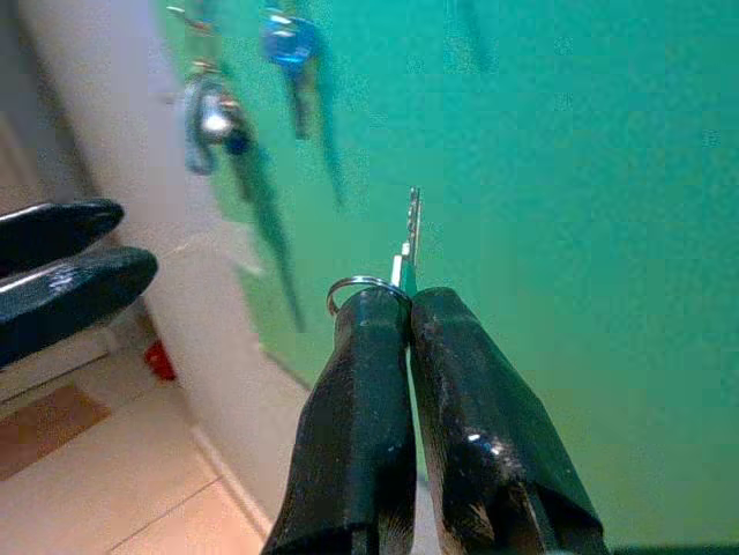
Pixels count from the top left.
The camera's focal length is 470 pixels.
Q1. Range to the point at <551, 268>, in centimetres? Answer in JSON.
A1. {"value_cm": 15.6}

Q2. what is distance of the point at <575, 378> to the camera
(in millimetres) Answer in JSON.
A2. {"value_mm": 165}

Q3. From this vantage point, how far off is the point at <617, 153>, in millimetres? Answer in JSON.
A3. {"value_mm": 126}

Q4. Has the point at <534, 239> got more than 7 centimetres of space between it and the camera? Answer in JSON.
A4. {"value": true}

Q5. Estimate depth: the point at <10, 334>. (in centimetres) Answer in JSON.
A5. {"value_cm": 14.7}

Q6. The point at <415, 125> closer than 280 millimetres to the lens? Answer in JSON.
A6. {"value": true}

